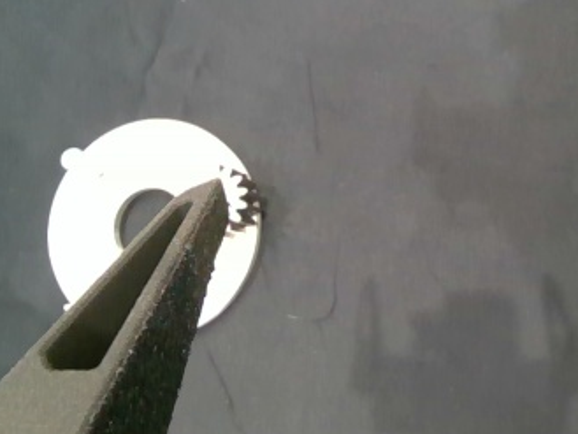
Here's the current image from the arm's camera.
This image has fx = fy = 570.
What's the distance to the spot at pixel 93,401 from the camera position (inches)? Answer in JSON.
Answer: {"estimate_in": 3.1}
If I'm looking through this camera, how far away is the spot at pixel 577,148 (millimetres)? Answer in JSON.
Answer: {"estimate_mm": 313}
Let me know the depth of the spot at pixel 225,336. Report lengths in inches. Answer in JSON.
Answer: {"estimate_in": 14.3}
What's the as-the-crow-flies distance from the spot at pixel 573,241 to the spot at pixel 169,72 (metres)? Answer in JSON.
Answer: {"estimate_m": 0.279}
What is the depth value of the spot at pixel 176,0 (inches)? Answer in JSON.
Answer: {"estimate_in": 15.8}
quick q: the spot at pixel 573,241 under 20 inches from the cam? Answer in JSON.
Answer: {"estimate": true}
